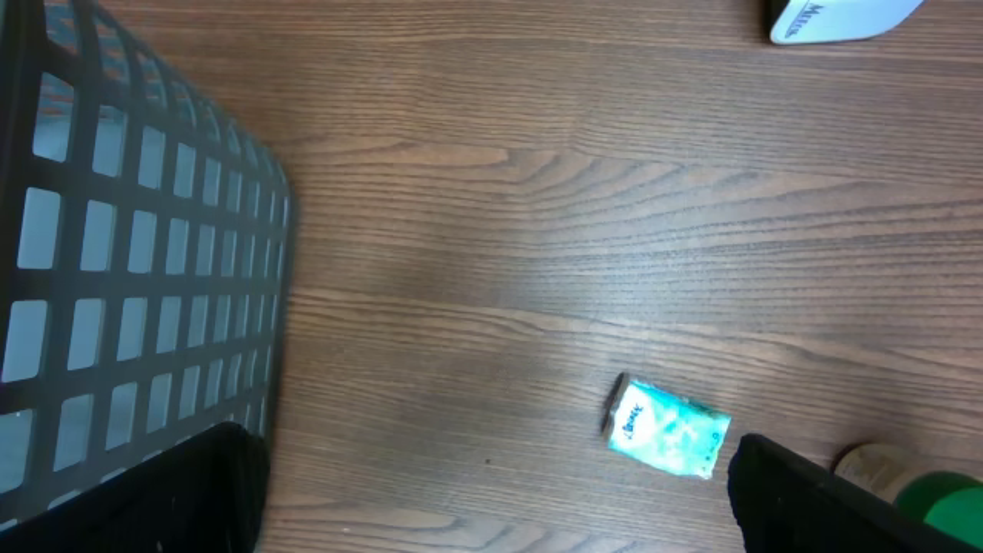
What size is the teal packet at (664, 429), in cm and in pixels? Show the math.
True span ≈ 7.7 cm
Opposite edges: (610, 407), (718, 452)
Span in the image = √((718 - 610)² + (452 - 407)²) = 117 px
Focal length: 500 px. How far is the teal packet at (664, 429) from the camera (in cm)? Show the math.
Distance from the camera = focal length × true span / span in the image = 500 × 7.7 / 117 = 32.9 cm
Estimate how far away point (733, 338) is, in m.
0.368
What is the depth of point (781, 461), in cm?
8.0
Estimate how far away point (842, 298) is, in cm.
36.3
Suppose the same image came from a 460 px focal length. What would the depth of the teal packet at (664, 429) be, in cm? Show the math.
Distance from the camera = focal length × true span / span in the image = 460 × 7.7 / 117 = 30.3 cm
